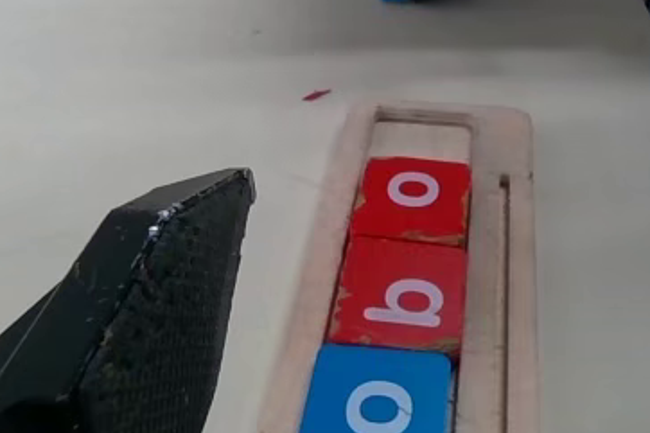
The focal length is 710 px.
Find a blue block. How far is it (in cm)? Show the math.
Position in the image: (376, 415)
Edge pixels: (305, 410), (446, 423)
Apparent span = √((446 − 305)² + (423 − 410)²) = 142 px
Actual span ≈ 3.1 cm
Distance = focal length × actual span ÷ apparent span = 710 × 3.1 ÷ 142 = 15.5 cm
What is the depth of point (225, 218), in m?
0.092
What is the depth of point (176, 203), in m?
0.079
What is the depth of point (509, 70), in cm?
26.5
